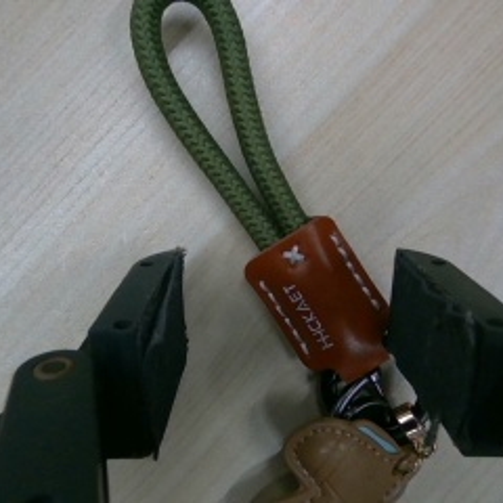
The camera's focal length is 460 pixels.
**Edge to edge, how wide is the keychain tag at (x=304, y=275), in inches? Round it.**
1

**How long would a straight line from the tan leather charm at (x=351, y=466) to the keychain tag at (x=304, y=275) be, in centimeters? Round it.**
5

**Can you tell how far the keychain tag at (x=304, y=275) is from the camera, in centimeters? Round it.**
11

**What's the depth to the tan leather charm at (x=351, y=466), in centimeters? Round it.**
11

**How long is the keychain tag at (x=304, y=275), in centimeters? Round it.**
4

